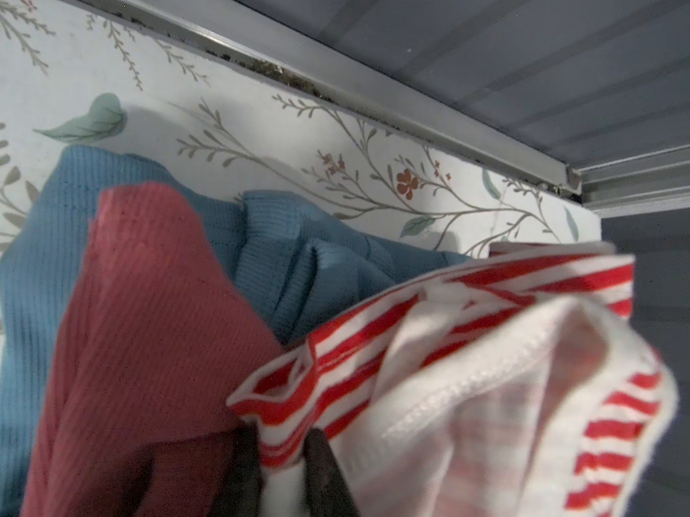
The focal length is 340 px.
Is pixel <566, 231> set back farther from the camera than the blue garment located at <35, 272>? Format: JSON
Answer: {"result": true}
